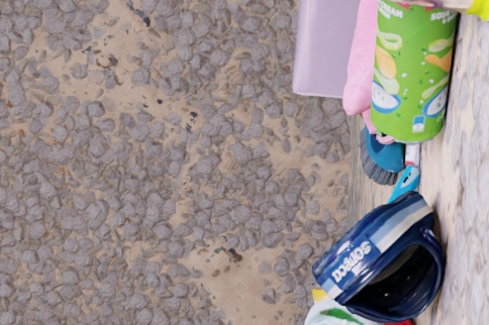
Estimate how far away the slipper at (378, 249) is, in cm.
81.2
